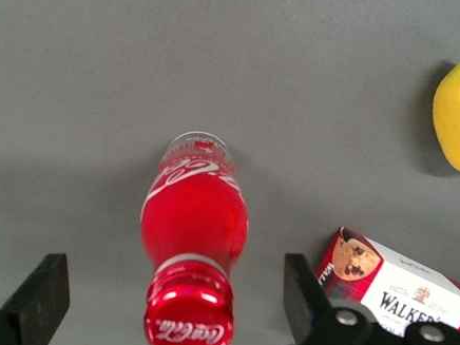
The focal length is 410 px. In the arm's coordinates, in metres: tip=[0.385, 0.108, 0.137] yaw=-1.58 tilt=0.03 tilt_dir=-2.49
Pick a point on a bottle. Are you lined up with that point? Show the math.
Bottle: at (193, 235)
Going straight down, the gripper lands at: (171, 264)
Error right in the image ≈ 0.009 m
Error up in the image ≈ 0.009 m
Image right, in the arm's axes = (cos(yaw), sin(yaw)) = (cos(-1.58), sin(-1.58)) = (-0.009, -1.000)
Image up, in the arm's axes = (-sin(yaw), cos(yaw)) = (1.000, -0.009)
Move = error right × image right + error up × image up = 0.009 × (-0.009, -1.000) + 0.009 × (1.000, -0.009) = (0.009, -0.009) m
New position = tip + move = (0.385, 0.108) + (0.009, -0.009) = (0.394, 0.099) m
Length of the move = √(0.009² + (-0.009)²) = 0.013 m
Lined up (within 0.02 m)? 0.013 < 0.02, so yes
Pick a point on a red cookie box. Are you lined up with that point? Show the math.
Red cookie box: at (418, 300)
Going straight down, the gripper lands at: (171, 264)
Error right in the image ≈ 0.164 m
Error up in the image ≈ -0.090 m
Image right, in the arm's axes = (cos(yaw), sin(yaw)) = (cos(-1.58), sin(-1.58)) = (-0.009, -1.000)
Image up, in the arm's axes = (-sin(yaw), cos(yaw)) = (1.000, -0.009)
Move = error right × image right + error up × image up = 0.164 × (-0.009, -1.000) + (-0.090) × (1.000, -0.009) = (-0.091, -0.163) m
New position = tip + move = (0.385, 0.108) + (-0.091, -0.163) = (0.294, -0.055) m
Length of the move = √((-0.091)² + (-0.163)²) = 0.187 m
Lined up (within 0.02 m)? 0.187 ≥ 0.02, so no
